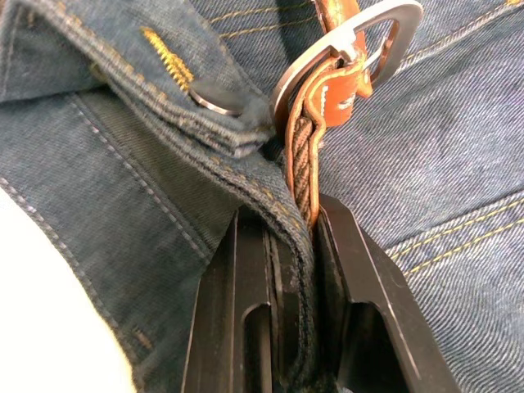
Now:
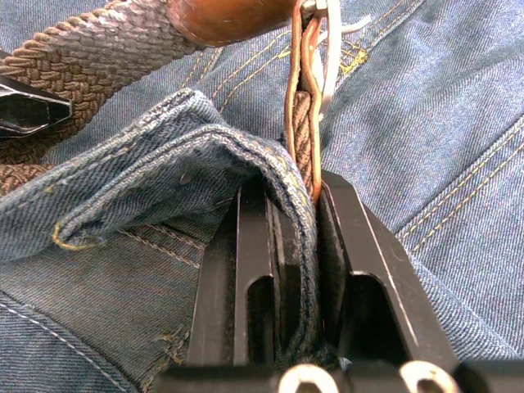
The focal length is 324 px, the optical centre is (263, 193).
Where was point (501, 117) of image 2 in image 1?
out of view
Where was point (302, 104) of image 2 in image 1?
moved
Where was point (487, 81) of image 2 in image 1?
out of view
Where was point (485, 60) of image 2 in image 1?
out of view
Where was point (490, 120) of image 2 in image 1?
out of view
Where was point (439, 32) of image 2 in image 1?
out of view
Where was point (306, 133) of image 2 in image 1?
moved
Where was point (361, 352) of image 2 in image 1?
on the gripper
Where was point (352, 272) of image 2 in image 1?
on the gripper
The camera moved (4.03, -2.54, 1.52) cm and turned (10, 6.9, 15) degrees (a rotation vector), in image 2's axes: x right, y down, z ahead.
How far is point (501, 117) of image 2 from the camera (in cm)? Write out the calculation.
Match in image 1: out of view, so can't triangulate
Depth ~ 15.2 cm
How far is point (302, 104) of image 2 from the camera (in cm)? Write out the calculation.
Match in image 1: it moved, so can't triangulate
Depth ~ 7.5 cm
